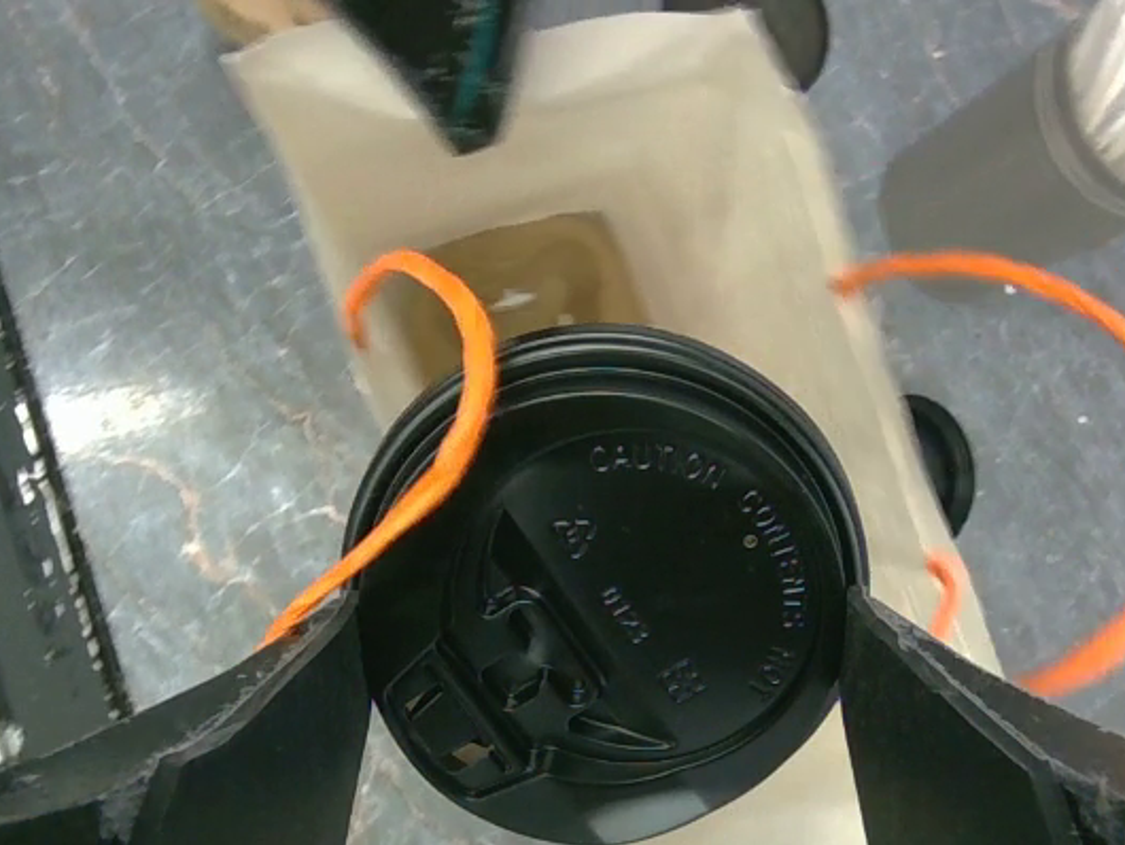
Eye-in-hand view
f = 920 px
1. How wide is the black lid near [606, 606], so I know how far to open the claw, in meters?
about 0.068 m
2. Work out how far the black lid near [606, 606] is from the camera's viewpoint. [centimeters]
about 14.3 cm
